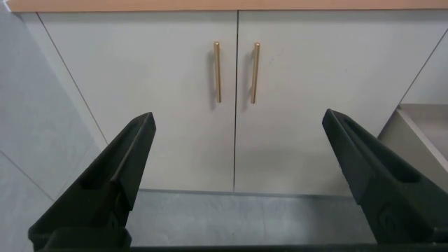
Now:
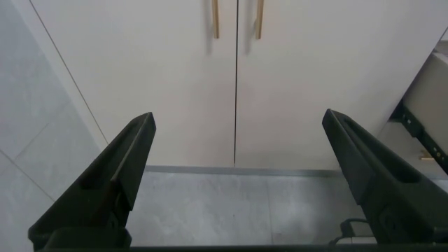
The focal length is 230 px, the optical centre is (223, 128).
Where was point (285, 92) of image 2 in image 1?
[277, 137]
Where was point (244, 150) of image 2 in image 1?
[242, 179]
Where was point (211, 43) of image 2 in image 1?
[214, 102]
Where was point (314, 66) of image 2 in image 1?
[301, 120]
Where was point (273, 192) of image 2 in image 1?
[268, 213]
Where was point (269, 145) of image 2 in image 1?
[264, 175]
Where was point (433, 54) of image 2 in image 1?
[397, 111]
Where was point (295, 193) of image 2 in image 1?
[287, 214]
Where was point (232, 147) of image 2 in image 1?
[231, 176]
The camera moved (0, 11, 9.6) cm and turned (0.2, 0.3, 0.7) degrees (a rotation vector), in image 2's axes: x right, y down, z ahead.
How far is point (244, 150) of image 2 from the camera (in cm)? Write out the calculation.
In image 1: (242, 179)
Lens distortion: small
Without the rotation = (242, 179) rotated by (-0.2, -0.3, -0.7) degrees = (241, 180)
Disparity in y = 180 - 150 = 30 px
Pixels from centre = 180 - 128 = 52 px
Depth = (focal length × move down - pixels from centre × move ahead) / disparity = (230 × 11 - 52 × 9.6) / 30 = (2530 - 499.2) / 30 = 2030.8 / 30 = 67.7 cm
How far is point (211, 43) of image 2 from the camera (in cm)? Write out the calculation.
In image 1: (214, 102)
Lens distortion: small
Without the rotation = (214, 102) rotated by (-0.2, -0.3, -0.7) degrees = (212, 103)
Disparity in y = 103 - 43 = 60 px
Pixels from centre = 103 - 128 = -25 px
Depth = (focal length × move down - pixels from centre × move ahead) / disparity = (230 × 11 - (-25) × 9.6) / 60 = (2530 - (-240)) / 60 = 2770 / 60 = 46.2 cm
